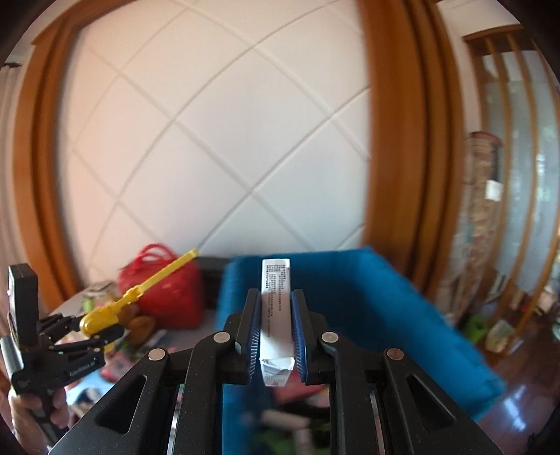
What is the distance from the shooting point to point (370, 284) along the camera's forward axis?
546mm

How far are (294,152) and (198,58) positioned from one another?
1.838ft

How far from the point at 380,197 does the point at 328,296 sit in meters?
0.374

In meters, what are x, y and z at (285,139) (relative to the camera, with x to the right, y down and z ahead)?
(0.028, -0.332, 0.692)

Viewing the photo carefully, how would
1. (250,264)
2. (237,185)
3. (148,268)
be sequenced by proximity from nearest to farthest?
(250,264) → (148,268) → (237,185)

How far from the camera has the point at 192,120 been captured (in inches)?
26.67

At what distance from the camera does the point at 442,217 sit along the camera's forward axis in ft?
1.945

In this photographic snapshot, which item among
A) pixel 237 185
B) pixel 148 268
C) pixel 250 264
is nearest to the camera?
pixel 250 264

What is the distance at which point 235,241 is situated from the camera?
0.835 m

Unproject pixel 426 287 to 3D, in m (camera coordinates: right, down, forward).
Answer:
(0.604, 0.211, 0.698)

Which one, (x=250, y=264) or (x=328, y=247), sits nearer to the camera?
(x=250, y=264)

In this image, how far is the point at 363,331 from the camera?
58.7 cm

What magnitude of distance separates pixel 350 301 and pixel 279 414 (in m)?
0.373

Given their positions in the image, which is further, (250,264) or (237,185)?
(237,185)

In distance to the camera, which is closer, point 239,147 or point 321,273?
point 321,273

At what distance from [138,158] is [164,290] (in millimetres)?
561

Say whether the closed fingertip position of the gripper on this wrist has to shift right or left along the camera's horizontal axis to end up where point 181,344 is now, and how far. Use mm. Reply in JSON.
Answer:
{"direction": "left", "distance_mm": 296}

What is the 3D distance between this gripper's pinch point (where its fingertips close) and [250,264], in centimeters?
37.7

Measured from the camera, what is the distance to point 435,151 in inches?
20.89

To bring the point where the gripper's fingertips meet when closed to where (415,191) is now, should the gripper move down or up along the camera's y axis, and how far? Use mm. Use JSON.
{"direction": "up", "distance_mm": 179}

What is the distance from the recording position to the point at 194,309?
0.627 metres

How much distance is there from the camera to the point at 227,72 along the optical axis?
0.609 meters

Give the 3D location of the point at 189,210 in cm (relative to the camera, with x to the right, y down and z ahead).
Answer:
(-34.6, -9.8, 79.9)

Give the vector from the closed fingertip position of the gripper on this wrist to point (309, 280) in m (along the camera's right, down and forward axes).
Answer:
(0.088, 0.086, 0.443)

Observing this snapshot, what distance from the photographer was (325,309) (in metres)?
0.593

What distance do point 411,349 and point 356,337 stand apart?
0.243 meters

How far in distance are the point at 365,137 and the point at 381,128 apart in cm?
8.4
